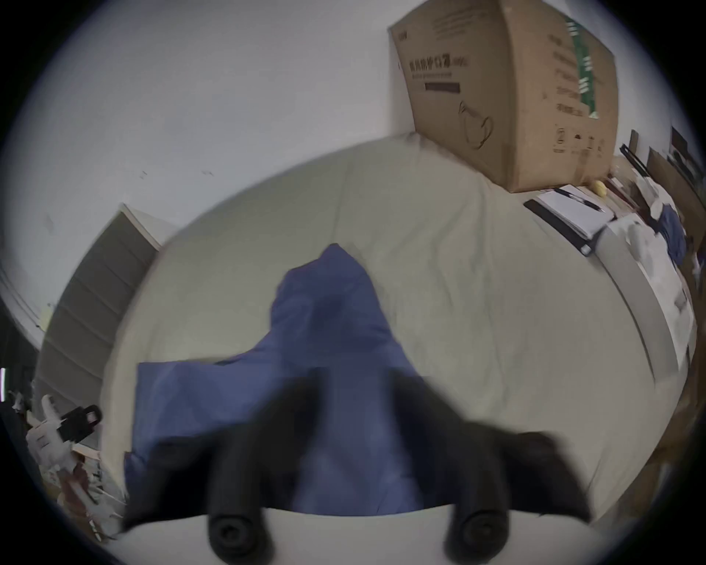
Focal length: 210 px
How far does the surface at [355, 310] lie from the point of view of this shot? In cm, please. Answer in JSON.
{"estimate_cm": 26.0}
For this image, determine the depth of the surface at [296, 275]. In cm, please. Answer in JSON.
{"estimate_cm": 32.9}
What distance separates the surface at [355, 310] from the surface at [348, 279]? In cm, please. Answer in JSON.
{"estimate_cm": 5.1}
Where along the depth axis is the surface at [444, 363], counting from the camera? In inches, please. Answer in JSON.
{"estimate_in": 7.9}
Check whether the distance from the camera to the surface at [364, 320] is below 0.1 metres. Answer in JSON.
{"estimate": false}
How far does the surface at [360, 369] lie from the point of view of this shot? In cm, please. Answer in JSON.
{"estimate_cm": 21.1}
